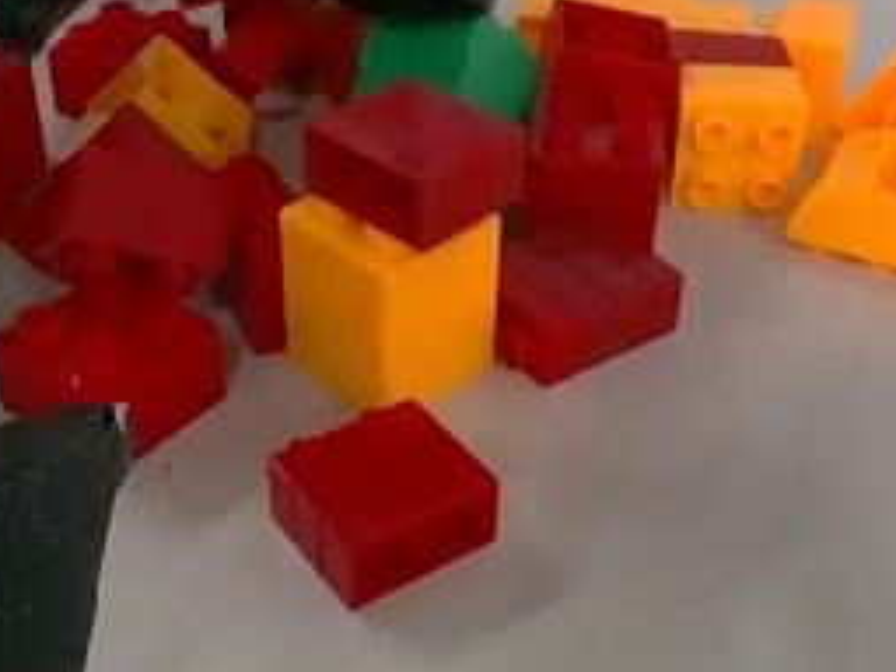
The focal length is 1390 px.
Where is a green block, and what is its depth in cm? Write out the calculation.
Location: (474, 57)
Edges: (367, 44), (536, 74)
Size in pixels = sqrt((536 - 367)**2 + (74 - 44)**2) = 172 px
True size ~ 4.1 cm
Depth = focal length * true size / size in pixels = 1390 * 4.1 / 172 = 33.1 cm
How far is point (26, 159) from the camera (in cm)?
31.5
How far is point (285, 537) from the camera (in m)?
0.255
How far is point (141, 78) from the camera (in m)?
0.325
